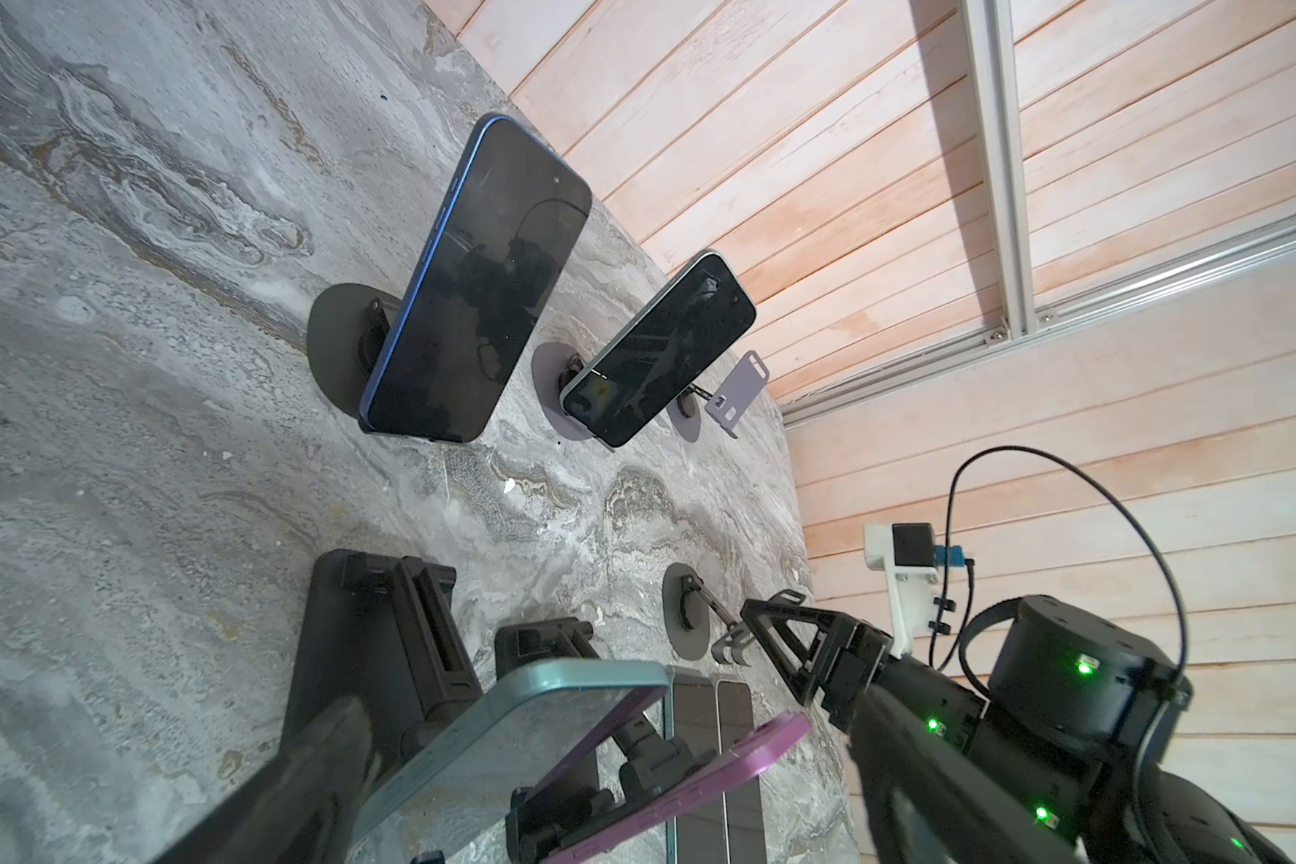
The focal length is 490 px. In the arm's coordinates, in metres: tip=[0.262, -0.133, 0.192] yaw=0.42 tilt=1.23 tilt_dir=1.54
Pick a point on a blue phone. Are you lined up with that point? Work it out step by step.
Blue phone: at (475, 283)
Going straight down, the gripper lands at: (261, 736)
Offset right in the image ≈ 0.001 m
Offset up in the image ≈ 0.168 m
Image right, in the arm's axes = (cos(yaw), sin(yaw)) = (cos(0.42), sin(0.42)) = (0.913, 0.408)
Image up, in the arm's axes = (-sin(yaw), cos(yaw)) = (-0.408, 0.913)
Move = offset right × image right + offset up × image up = 0.001 × (0.913, 0.408) + 0.168 × (-0.408, 0.913) = (-0.068, 0.154) m
New position = tip + move = (0.262, -0.133) + (-0.068, 0.154) = (0.194, 0.021) m
Length of the move = √((-0.068)² + 0.154²) = 0.168 m
Lined up (within 0.02 m)? 0.168 ≥ 0.02, so no
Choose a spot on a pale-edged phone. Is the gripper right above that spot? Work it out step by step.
Pale-edged phone: at (661, 347)
Going straight down, the gripper lands at: (261, 736)
Offset right in the image ≈ 0.138 m
Offset up in the image ≈ 0.216 m
Image right, in the arm's axes = (cos(yaw), sin(yaw)) = (cos(0.42), sin(0.42)) = (0.913, 0.408)
Image up, in the arm's axes = (-sin(yaw), cos(yaw)) = (-0.408, 0.913)
Move = offset right × image right + offset up × image up = 0.138 × (0.913, 0.408) + 0.216 × (-0.408, 0.913) = (0.038, 0.254) m
New position = tip + move = (0.262, -0.133) + (0.038, 0.254) = (0.300, 0.121) m
Length of the move = √(0.038² + 0.254²) = 0.257 m
Lined up (within 0.02 m)? 0.257 ≥ 0.02, so no
